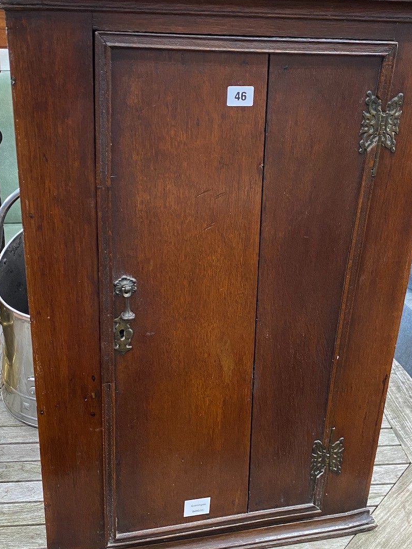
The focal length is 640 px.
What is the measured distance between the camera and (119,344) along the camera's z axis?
905mm

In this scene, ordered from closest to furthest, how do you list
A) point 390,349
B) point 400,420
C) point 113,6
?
point 113,6
point 390,349
point 400,420

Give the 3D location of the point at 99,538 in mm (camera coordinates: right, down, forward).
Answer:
(-173, 429, 1031)

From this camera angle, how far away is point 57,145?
772mm

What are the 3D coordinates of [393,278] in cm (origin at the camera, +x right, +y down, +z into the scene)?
(29, 1, 97)

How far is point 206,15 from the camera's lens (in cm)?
74

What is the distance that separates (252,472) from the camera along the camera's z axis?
106cm

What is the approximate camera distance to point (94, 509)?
3.30 feet

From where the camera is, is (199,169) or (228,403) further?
(228,403)

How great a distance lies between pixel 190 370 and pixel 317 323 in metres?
0.21

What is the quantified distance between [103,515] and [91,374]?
259 mm

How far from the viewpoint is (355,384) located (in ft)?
3.40

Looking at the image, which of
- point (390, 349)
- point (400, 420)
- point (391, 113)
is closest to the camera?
point (391, 113)

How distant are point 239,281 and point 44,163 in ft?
1.03

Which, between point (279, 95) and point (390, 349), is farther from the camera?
point (390, 349)

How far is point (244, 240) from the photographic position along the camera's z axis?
35.0 inches

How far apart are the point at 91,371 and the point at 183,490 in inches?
10.9

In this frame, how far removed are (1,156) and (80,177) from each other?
2648 mm

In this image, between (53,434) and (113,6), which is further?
(53,434)

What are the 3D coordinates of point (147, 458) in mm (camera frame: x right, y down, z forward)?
(-91, 290, 1003)

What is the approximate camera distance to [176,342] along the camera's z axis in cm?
93

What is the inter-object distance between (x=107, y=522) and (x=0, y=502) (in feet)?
0.86

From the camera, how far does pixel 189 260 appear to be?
88 centimetres
